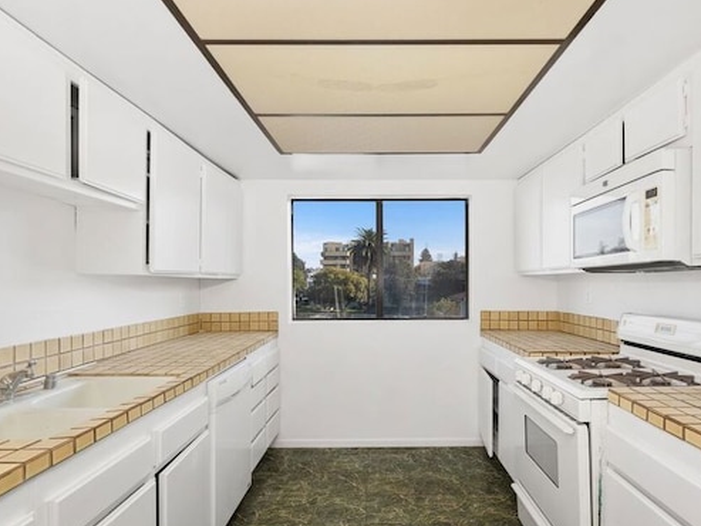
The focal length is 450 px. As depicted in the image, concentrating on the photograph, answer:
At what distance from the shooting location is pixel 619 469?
1.53 meters

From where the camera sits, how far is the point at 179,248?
264 cm

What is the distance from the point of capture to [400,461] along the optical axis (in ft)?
11.1

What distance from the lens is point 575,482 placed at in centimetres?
175

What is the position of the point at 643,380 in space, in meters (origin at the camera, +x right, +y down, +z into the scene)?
(1.22, 0.49, 1.80)

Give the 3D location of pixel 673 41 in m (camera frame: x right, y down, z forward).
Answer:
(1.12, -0.77, 1.53)

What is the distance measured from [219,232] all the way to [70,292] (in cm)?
115

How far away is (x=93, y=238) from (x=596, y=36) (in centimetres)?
232

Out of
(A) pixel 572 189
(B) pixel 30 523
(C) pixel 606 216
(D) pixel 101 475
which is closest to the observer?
(B) pixel 30 523

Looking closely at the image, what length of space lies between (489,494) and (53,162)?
9.48ft

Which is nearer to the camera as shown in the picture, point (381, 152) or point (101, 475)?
point (101, 475)

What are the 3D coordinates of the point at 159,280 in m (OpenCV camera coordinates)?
(-1.28, 0.12, 3.17)

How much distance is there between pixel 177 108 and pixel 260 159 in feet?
3.19

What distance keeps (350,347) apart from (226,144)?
185 cm

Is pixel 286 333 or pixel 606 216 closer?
pixel 606 216

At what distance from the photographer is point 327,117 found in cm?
237

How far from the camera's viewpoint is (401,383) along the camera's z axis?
12.2ft

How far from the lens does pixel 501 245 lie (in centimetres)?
375

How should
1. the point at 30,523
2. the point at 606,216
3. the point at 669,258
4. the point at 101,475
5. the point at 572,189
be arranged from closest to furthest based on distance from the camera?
the point at 30,523 < the point at 101,475 < the point at 669,258 < the point at 606,216 < the point at 572,189

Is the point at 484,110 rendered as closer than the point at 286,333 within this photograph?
Yes

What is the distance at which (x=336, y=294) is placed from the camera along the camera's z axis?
401cm

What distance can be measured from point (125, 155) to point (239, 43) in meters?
0.81

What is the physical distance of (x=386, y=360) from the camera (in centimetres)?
375
